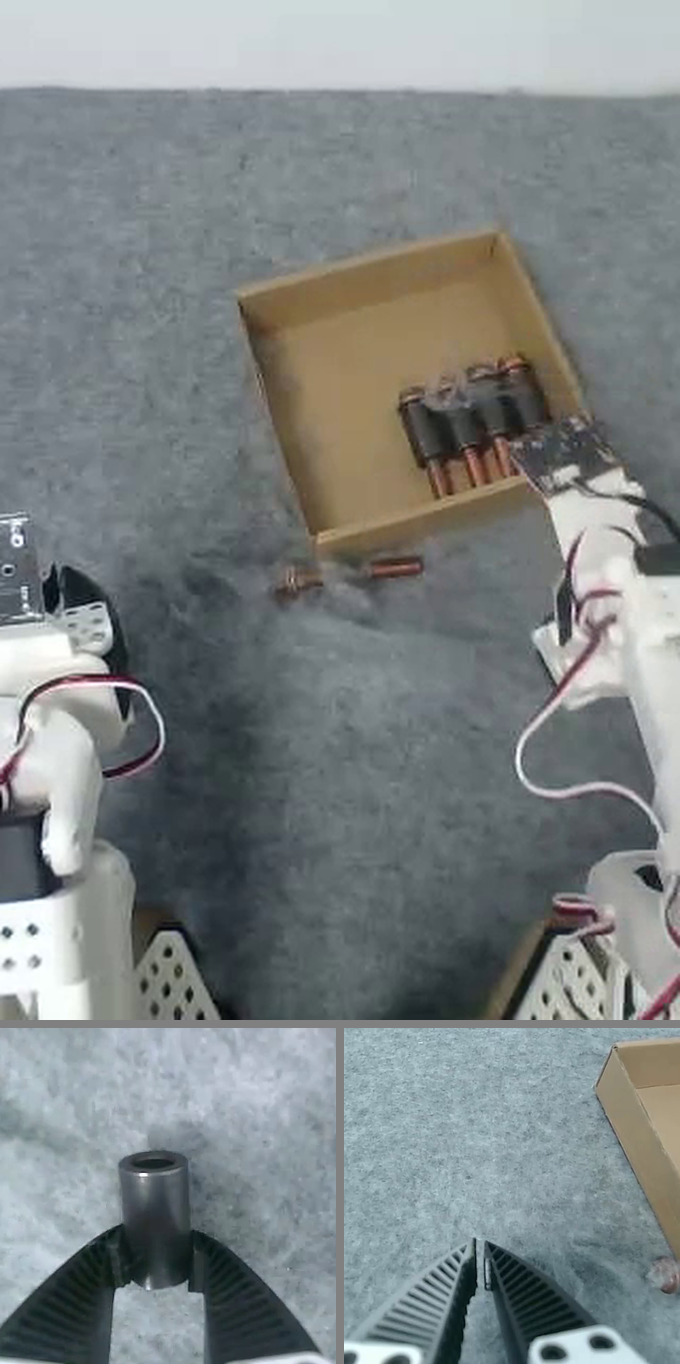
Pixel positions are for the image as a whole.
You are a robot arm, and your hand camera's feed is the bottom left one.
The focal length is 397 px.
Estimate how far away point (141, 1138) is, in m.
0.114
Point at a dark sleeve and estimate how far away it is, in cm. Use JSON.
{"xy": [154, 1198], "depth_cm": 10.1}
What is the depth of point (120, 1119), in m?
0.112
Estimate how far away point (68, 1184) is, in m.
0.117
